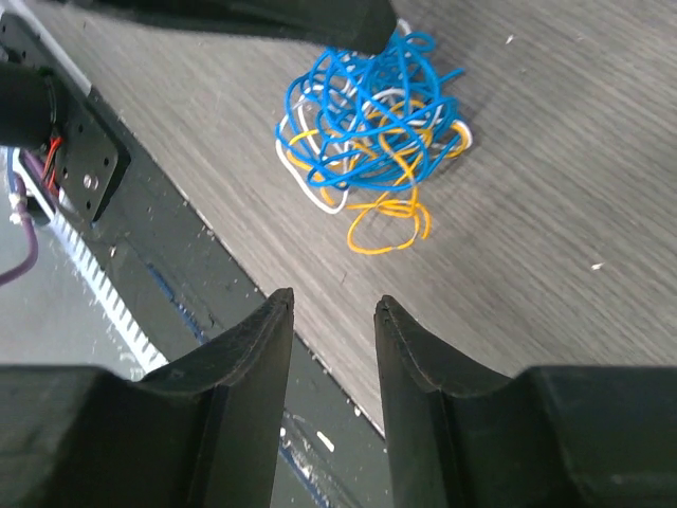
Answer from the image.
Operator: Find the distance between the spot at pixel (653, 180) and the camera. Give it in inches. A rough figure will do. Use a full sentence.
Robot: In camera coordinates, the spot at pixel (653, 180) has a depth of 6 inches.
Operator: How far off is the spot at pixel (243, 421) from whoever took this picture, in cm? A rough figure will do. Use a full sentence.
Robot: The distance between the lens and the spot at pixel (243, 421) is 8 centimetres.
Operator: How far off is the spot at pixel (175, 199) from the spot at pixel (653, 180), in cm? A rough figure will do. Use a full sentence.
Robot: The spot at pixel (653, 180) and the spot at pixel (175, 199) are 25 centimetres apart.
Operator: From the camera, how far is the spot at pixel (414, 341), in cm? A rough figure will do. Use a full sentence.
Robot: From the lens, the spot at pixel (414, 341) is about 10 centimetres away.
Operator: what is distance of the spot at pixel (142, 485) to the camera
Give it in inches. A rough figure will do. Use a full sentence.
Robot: From where the picture was taken, the spot at pixel (142, 485) is about 2 inches away.
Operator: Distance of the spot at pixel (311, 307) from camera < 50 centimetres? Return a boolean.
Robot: true
